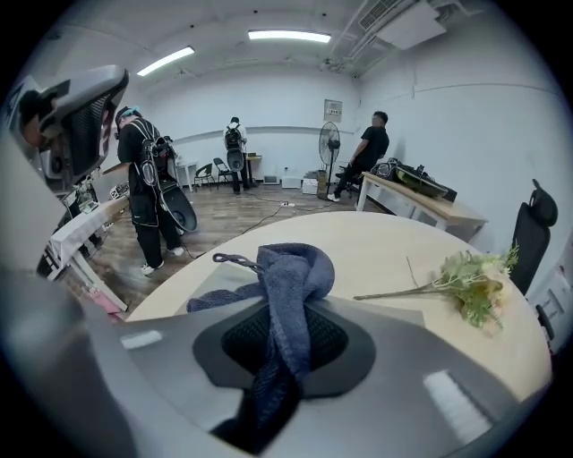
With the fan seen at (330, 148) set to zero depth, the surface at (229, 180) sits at 134 cm.
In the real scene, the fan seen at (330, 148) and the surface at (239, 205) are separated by 205 cm, point to point.
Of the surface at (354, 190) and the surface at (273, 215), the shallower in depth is the surface at (273, 215).
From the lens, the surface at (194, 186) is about 343 cm away.
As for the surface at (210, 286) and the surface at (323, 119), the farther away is the surface at (323, 119).
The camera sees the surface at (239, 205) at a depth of 241 cm.
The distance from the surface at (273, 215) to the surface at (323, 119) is 295 cm.
